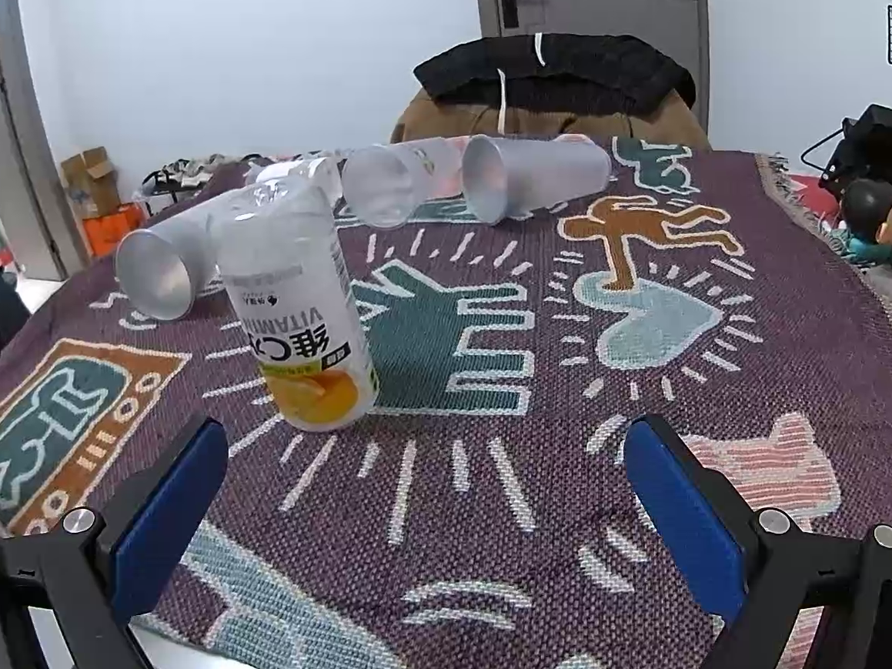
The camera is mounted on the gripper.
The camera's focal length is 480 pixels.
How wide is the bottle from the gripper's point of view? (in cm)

5.6

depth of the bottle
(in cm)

20.0

